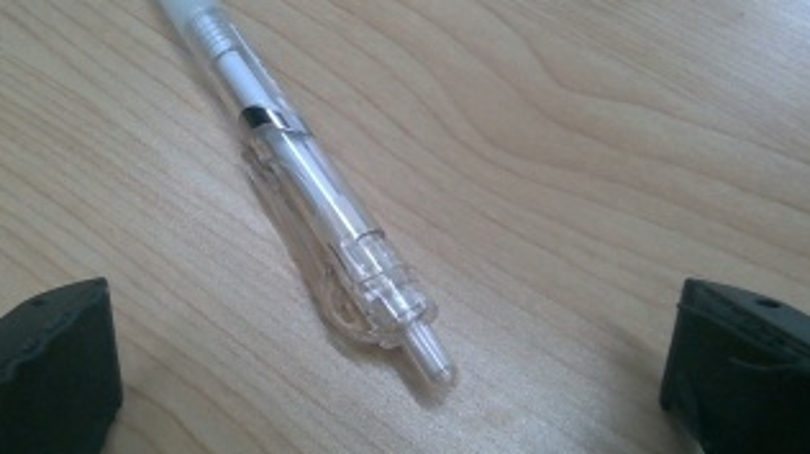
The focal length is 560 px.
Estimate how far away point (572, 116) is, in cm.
12.4
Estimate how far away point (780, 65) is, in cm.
13.1
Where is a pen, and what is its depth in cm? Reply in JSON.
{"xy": [311, 203], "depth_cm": 10.5}
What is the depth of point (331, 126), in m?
0.124
